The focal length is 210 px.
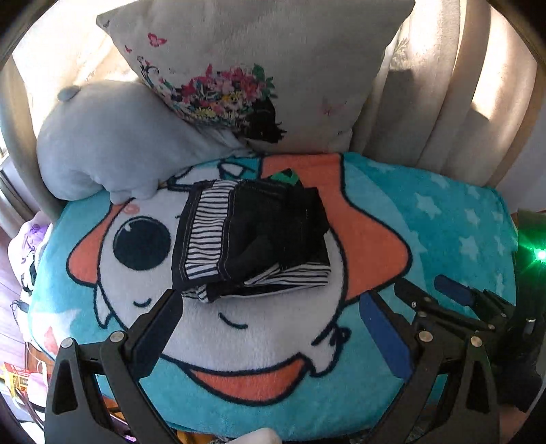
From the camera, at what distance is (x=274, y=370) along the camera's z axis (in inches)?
6.81

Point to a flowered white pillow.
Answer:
(259, 75)

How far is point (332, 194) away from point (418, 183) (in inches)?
7.78

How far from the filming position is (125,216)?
27.9cm

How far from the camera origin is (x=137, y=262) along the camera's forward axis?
236 mm

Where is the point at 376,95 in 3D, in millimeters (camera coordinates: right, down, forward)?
(164, -209, 248)

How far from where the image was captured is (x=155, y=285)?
0.220 m

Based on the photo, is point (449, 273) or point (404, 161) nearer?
point (449, 273)

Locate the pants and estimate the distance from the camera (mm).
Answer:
(254,239), 194 mm

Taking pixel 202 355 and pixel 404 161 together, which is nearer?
pixel 202 355

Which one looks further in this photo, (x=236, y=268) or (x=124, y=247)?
(x=124, y=247)

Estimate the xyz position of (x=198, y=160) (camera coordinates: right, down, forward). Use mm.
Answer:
(-120, -113, 316)

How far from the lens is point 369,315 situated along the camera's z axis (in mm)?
95

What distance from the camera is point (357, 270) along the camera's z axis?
0.237 metres

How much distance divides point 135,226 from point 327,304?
285 mm

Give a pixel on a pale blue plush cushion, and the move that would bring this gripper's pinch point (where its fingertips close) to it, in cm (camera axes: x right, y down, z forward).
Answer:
(105, 143), offset (-24.2, -16.0, 8.6)

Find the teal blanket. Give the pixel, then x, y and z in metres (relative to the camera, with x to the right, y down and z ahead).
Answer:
(259, 396), at (-0.011, 0.163, 0.157)

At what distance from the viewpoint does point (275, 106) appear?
224 millimetres

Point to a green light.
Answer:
(539, 253)

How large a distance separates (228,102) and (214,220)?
0.481ft

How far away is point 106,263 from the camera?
0.231m

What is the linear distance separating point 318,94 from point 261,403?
0.340 meters
